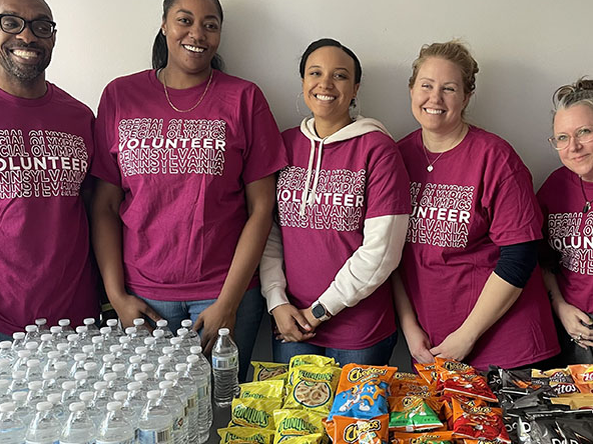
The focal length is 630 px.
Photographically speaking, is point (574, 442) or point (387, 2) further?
point (387, 2)

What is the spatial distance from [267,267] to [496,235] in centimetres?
87

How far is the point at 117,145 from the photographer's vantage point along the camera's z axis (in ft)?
7.78

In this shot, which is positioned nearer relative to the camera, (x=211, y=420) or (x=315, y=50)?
(x=211, y=420)

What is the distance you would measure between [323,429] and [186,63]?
142 cm

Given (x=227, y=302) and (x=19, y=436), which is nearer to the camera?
(x=19, y=436)

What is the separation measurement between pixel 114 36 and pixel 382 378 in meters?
1.88

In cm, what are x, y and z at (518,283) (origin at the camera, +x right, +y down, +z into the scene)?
(80, 22, 221)

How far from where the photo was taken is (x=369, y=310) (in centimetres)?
237

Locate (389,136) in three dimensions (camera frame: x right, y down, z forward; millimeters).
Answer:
(350, -322, 2360)

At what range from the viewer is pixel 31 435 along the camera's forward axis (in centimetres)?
133

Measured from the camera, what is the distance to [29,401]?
57.2 inches

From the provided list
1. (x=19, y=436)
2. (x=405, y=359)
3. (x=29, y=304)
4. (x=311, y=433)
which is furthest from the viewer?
(x=405, y=359)

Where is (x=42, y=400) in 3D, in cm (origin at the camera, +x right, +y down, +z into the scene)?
(-60, 42, 148)

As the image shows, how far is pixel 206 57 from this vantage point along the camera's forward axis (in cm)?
237

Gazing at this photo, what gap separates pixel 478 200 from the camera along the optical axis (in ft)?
7.47

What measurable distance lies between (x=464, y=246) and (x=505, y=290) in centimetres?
22

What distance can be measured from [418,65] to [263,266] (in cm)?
97

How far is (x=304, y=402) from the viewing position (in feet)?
5.63

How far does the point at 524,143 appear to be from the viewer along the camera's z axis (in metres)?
2.69

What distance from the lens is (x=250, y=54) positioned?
2.72 meters

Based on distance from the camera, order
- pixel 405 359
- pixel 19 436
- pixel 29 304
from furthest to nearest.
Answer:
pixel 405 359, pixel 29 304, pixel 19 436

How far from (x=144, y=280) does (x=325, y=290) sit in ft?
2.23
